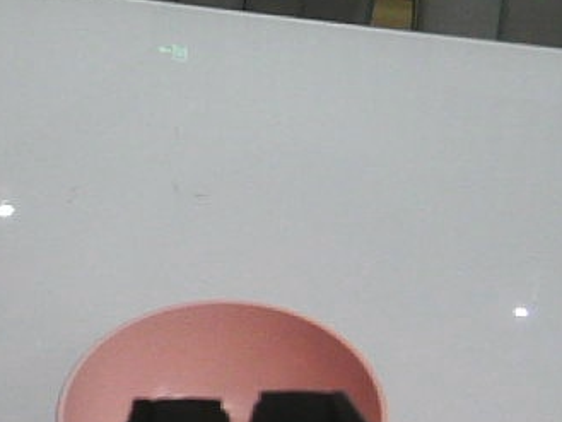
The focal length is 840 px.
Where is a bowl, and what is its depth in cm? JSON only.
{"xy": [222, 351], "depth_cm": 41.0}
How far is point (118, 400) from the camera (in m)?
0.384
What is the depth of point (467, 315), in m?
0.489
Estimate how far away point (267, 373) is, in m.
0.410
